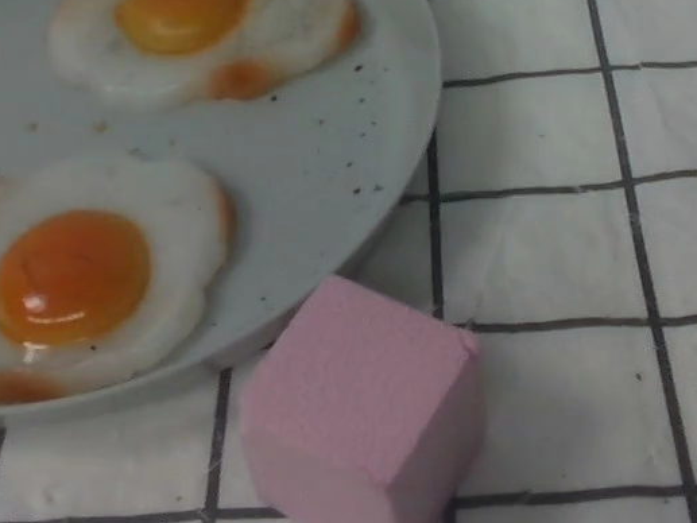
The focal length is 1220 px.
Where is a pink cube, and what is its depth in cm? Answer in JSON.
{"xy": [359, 405], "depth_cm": 22.1}
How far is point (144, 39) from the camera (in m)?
0.339
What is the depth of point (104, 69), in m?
0.334
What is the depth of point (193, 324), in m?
0.274
